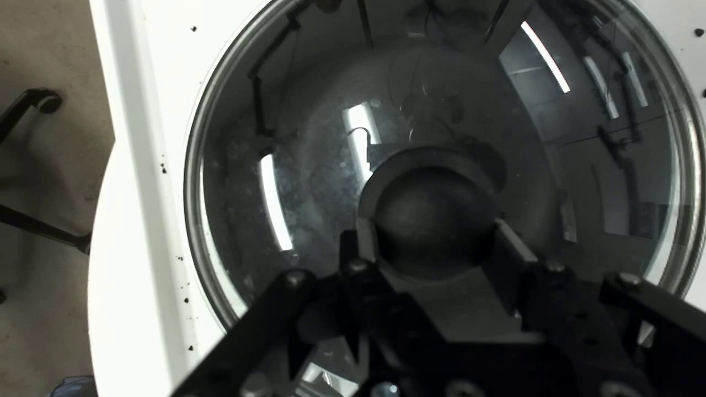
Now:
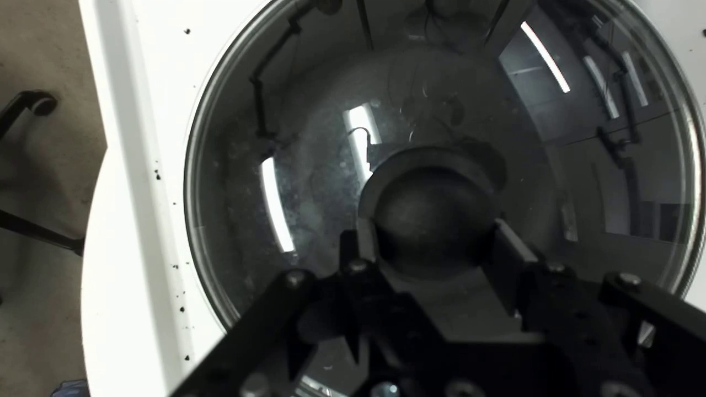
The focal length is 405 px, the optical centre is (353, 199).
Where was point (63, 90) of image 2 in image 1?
[68, 88]
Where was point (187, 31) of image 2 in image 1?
[194, 28]
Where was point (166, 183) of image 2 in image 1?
[172, 177]
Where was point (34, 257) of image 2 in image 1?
[38, 253]
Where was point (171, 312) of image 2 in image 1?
[175, 303]
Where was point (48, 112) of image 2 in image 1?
[53, 110]
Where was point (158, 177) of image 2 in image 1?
[164, 171]
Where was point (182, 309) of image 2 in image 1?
[186, 300]
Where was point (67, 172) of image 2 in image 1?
[71, 169]
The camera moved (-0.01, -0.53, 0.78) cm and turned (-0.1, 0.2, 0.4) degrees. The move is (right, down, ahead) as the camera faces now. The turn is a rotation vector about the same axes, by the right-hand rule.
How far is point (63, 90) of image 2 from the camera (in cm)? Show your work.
Match in image 1: (68, 88)
Lens distortion: small
Corrected for the turn = (68, 88) rotated by (0.1, -0.2, -0.4) degrees = (65, 89)
Shift in x = 65 − 63 = 2 px, too small to triangulate
Depth ≈ 116.9 cm
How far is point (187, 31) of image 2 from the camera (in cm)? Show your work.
Match in image 1: (194, 28)
Lens distortion: small
Corrected for the turn = (194, 28) rotated by (0.1, -0.2, -0.4) degrees = (191, 28)
Shift in x = 191 − 187 = 4 px, too small to triangulate
Depth ≈ 34.0 cm
